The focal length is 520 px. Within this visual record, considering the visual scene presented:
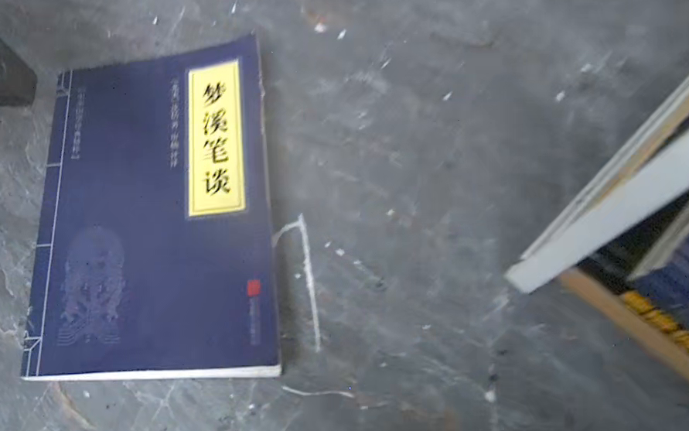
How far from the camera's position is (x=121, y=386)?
0.774ft

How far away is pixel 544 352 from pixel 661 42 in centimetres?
19.2

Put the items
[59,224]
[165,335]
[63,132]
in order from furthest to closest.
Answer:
[63,132], [59,224], [165,335]

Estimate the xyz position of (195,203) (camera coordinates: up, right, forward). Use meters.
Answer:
(0.007, -0.080, 0.272)

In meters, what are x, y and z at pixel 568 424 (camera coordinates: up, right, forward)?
(-0.086, 0.091, 0.267)

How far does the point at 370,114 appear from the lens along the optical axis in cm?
32.6

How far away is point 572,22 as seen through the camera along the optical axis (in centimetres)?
37.1

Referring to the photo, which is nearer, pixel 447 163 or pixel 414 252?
pixel 414 252

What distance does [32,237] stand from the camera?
0.261 metres

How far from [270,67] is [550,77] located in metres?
0.157

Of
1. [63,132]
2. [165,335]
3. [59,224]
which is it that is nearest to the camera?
[165,335]

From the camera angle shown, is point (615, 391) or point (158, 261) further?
point (615, 391)

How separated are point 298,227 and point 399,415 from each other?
100mm

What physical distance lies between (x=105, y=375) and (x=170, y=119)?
142mm

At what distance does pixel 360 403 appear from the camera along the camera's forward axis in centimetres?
25.4

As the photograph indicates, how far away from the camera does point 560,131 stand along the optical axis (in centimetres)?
33.6

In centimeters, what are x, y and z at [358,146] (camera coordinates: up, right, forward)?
(3.6, 0.4, 31.5)

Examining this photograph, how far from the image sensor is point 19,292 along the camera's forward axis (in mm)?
246

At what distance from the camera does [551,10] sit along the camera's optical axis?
0.374 m

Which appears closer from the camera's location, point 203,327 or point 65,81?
point 203,327

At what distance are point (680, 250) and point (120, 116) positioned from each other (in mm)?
259

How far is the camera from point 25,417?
22.0 centimetres

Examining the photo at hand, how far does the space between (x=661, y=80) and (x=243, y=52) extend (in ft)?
0.747
